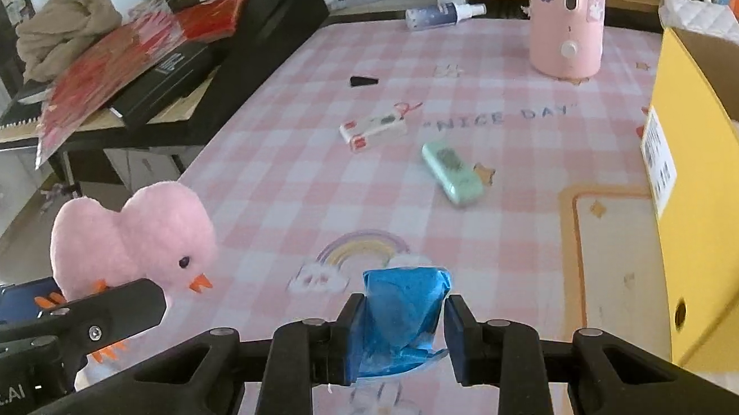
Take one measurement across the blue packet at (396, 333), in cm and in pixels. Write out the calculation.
Actual span ≈ 3.6 cm
Endpoints: (391, 375), (405, 267)
Apparent span = √((405 − 391)² + (375 − 267)²) = 109 px
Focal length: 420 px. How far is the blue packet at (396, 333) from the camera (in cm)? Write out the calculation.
Depth = focal length × actual span / apparent span = 420 × 3.6 / 109 = 13.9 cm
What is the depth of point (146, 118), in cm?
47.2
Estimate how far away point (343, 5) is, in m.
0.691
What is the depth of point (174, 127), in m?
0.481
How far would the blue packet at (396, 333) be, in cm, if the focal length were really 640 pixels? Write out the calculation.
Depth = focal length × actual span / apparent span = 640 × 3.6 / 109 = 21.1 cm
